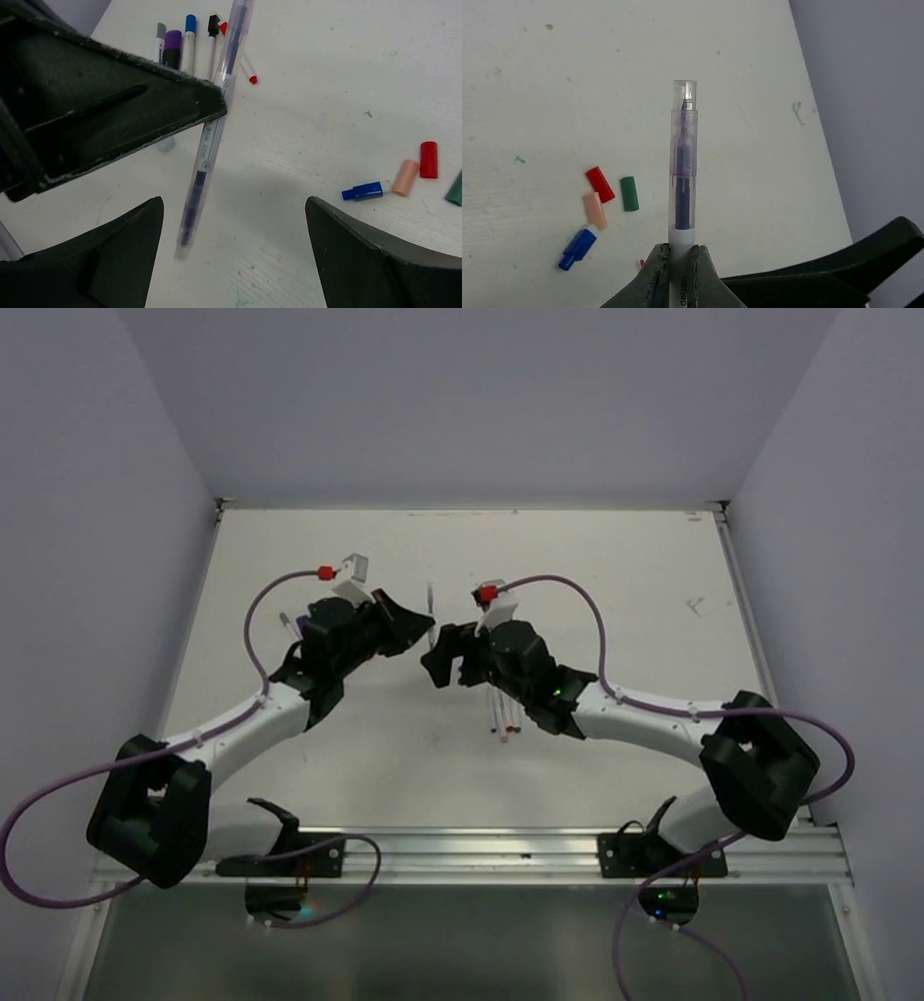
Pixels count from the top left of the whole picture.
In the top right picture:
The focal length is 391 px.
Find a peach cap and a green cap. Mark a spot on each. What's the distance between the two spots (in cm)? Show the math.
Peach cap: pixel (594, 210), depth ≈ 31.7 cm
Green cap: pixel (630, 193), depth ≈ 34.8 cm
Difference in the image plane ≈ 2.7 cm
Depth difference = 34.8 − 31.7 = 3.1 cm
Straight-line distance = √(difference in the image plane² + depth difference²) = √(2.7² + 3.1²) = 4.1 cm
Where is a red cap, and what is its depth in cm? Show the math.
Pixel: (600, 185)
Opposite edges: (589, 168), (610, 201)
Size in pixels = √((610 − 589)² + (201 − 168)²) = 39 px
Real size ≈ 3.2 cm
Depth = focal length × real size ÷ size in pixels = 391 × 3.2 ÷ 39 = 32.1 cm
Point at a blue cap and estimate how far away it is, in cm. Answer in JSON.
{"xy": [578, 249], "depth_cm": 29.3}
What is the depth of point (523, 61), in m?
0.307
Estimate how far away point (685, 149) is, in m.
0.141
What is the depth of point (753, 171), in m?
0.522
